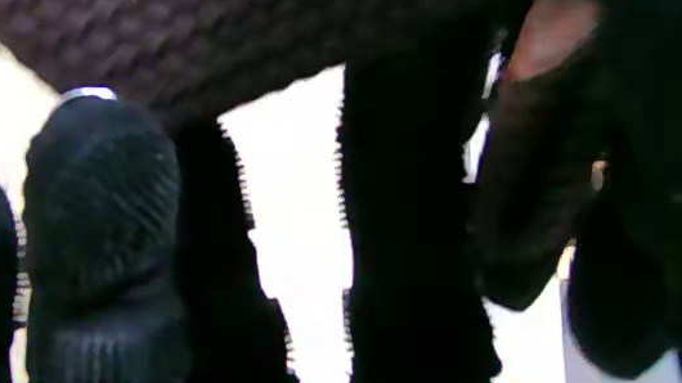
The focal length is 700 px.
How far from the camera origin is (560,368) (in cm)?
42.3

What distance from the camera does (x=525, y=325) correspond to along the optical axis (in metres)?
0.444

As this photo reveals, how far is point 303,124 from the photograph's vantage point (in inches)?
18.31

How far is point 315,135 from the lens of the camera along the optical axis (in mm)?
481

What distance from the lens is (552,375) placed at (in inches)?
16.68
